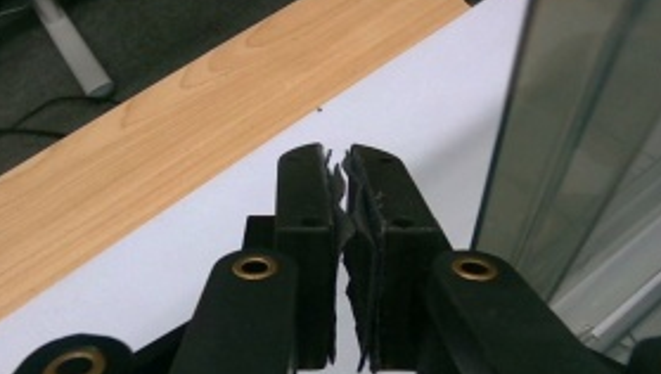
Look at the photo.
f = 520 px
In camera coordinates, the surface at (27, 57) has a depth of 1368 millimeters.
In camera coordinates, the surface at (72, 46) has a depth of 1339 millimeters.
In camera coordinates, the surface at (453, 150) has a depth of 232 millimeters.
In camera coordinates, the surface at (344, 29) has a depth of 316 millimeters.
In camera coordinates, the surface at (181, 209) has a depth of 226 millimeters.
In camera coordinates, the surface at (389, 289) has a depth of 83 millimeters.
